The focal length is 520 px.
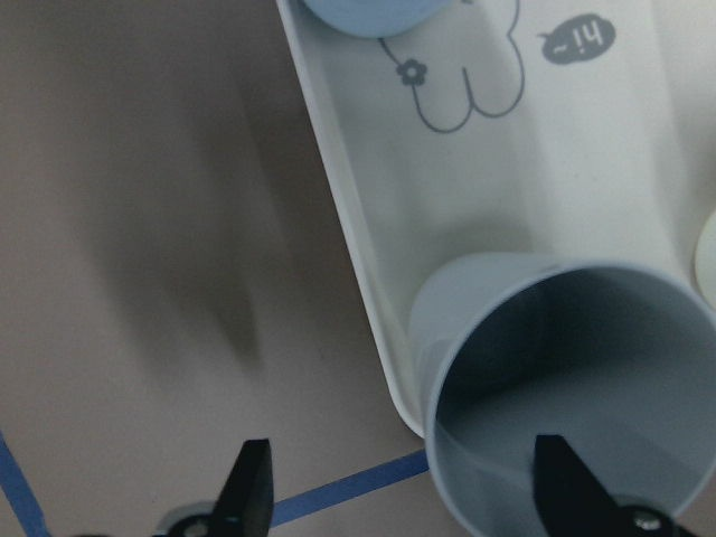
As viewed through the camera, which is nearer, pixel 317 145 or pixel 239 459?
pixel 239 459

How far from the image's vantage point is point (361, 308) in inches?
7.95

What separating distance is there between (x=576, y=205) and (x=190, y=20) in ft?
0.514

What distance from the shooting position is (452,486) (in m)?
0.136

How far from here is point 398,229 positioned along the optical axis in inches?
7.75

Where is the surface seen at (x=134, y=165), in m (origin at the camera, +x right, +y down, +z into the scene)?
(-0.081, -0.038, 0.185)

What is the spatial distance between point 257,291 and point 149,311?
41 mm

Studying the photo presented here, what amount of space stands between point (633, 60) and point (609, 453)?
0.143m

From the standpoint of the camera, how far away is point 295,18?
0.181m

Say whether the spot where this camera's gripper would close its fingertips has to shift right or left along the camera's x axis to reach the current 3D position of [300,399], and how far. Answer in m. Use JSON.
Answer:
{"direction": "left", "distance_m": 0.036}

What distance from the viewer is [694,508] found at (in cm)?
23.5

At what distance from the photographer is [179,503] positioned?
8.18 inches

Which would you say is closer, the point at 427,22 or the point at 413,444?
the point at 427,22

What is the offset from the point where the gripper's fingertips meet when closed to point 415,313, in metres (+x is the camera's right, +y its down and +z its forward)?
(0.008, -0.041, 0.033)

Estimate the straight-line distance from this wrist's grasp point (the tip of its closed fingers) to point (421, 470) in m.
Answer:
0.060

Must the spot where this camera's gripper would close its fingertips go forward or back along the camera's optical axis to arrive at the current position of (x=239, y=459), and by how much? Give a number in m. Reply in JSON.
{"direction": "back", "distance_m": 0.024}

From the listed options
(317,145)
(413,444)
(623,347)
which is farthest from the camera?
(413,444)

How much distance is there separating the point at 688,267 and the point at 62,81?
24.6cm

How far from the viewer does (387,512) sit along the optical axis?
218mm

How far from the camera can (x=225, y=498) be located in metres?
0.118

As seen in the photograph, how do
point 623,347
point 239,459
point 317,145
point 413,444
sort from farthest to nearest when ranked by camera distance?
point 413,444, point 317,145, point 623,347, point 239,459

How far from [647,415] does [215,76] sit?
0.176 m

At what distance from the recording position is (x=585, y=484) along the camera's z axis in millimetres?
120

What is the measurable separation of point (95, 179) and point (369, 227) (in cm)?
10.0

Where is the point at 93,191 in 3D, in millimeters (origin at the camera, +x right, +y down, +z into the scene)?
(-95, -28, 185)

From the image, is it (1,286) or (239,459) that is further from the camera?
(1,286)

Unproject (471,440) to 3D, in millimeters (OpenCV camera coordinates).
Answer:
(37, 57, 173)
